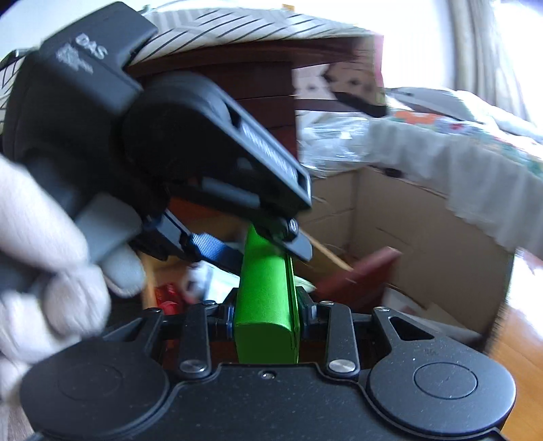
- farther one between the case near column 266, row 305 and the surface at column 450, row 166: surface at column 450, row 166
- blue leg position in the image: No blue leg visible
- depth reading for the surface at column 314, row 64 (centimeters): 36
